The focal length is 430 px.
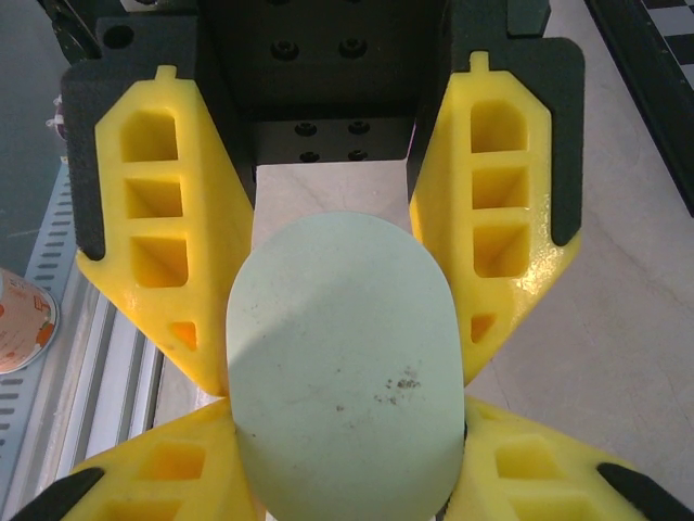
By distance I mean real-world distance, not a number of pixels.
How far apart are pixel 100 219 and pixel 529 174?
0.081 metres

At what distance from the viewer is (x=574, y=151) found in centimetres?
8.0

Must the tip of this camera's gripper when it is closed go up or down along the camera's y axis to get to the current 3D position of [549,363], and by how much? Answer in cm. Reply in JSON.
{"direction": "down", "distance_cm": 4.1}

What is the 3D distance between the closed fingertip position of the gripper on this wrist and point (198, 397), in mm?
260

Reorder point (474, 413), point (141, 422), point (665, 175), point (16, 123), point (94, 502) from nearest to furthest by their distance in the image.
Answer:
1. point (94, 502)
2. point (474, 413)
3. point (141, 422)
4. point (665, 175)
5. point (16, 123)

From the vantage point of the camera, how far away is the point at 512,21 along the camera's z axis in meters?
0.081

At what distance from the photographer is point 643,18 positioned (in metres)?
0.417

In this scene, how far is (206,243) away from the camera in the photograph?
8.1cm

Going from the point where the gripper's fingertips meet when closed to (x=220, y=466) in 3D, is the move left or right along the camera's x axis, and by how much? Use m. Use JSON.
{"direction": "left", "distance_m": 0.020}

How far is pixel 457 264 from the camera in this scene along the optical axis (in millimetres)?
81

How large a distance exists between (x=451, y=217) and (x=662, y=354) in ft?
1.095

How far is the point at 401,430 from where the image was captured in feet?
0.225

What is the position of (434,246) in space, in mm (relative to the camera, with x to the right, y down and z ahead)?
(20, -3, 94)

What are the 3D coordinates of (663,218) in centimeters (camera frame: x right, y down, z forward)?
(28.0, -3.8, 36.8)

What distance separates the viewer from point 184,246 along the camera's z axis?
8.3 centimetres

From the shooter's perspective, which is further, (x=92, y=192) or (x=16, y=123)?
(x=16, y=123)

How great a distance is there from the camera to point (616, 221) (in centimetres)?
36.8

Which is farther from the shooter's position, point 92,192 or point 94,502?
point 92,192

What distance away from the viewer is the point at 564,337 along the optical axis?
32.8 cm

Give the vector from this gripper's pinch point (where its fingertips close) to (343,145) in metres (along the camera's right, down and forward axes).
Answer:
(-0.001, -0.072, 0.042)

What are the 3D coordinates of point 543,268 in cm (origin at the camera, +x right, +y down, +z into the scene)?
(3.8, 0.1, 7.9)

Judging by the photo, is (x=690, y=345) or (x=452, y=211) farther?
(x=690, y=345)

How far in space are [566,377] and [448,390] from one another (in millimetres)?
295

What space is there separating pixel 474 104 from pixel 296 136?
0.204ft

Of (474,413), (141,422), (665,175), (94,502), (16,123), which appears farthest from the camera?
(16,123)
